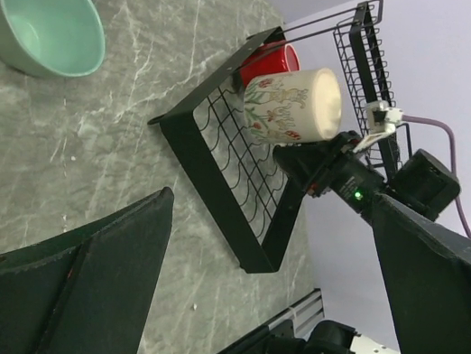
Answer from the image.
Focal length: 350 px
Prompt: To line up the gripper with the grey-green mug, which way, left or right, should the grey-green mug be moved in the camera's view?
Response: Right.

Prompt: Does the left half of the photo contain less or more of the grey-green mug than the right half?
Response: More.

